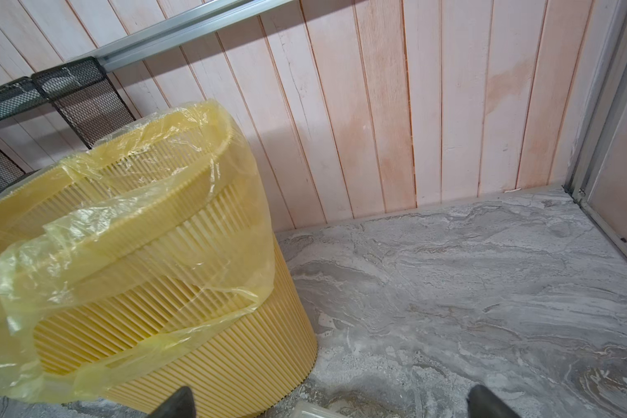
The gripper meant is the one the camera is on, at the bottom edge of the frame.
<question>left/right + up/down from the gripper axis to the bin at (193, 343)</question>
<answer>Move the gripper 11.7 cm to the left and 8.2 cm down.</answer>
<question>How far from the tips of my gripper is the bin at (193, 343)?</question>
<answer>I'd put it at 17.8 cm.</answer>
